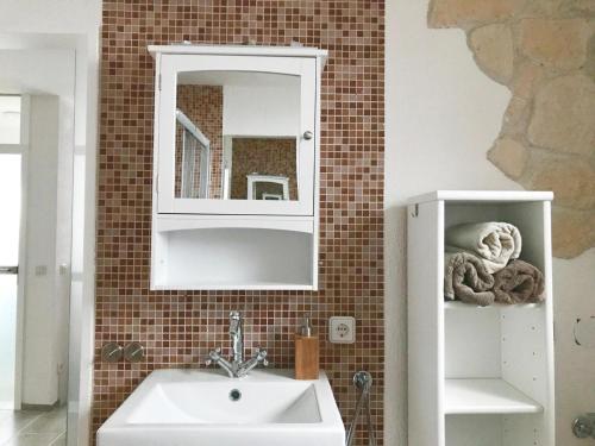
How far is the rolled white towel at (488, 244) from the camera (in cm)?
150.6
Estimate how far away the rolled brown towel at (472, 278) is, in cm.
148.8
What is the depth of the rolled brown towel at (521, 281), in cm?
150.2
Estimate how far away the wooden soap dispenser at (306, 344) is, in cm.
164.2
